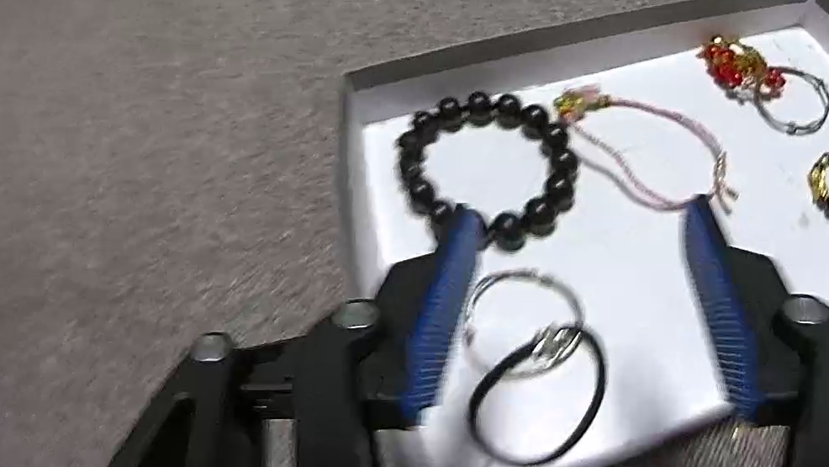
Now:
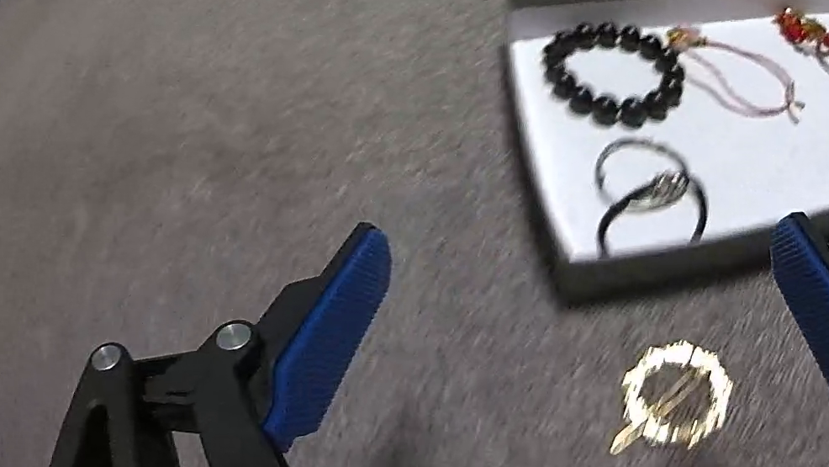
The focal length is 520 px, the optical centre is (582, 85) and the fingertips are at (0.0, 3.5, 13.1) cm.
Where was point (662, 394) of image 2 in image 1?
out of view
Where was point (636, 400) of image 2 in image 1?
out of view
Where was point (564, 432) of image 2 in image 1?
out of view
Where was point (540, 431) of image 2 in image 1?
out of view
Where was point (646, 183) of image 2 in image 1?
[526, 343]
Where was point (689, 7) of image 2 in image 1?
[586, 54]
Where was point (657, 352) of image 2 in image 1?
out of view
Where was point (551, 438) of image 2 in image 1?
out of view
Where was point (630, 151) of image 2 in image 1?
[507, 286]
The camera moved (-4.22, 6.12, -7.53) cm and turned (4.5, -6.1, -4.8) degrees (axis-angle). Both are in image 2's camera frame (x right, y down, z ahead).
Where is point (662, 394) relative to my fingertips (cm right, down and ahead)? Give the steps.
In image 1: out of view, so can't triangulate
Depth ~ 17.1 cm
Right of the camera ~ 3.1 cm
Down from the camera ~ 11.8 cm
Offset = (right, down, depth) - fingertips = (3.1, 11.8, 17.1) - (0.0, 3.5, 13.1) = (3.1, 8.3, 4.0) cm
Between the fingers? no
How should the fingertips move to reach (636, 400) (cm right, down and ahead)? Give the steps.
In image 1: out of view, so can't triangulate
Depth ~ 16.9 cm
Right of the camera ~ 2.1 cm
Down from the camera ~ 11.9 cm
Offset = (right, down, depth) - fingertips = (2.1, 11.9, 16.9) - (0.0, 3.5, 13.1) = (2.1, 8.4, 3.8) cm
Between the fingers? no
